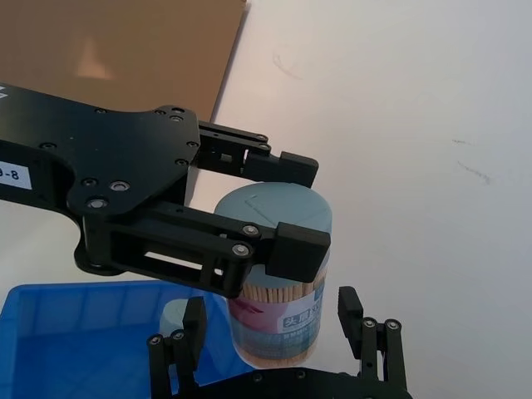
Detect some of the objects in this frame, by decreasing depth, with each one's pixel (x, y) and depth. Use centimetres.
- brown cardboard box: [120, 55], 59.9 cm
- blue plastic bin: [83, 341], 39.0 cm
- light blue lid: [268, 204], 14.0 cm

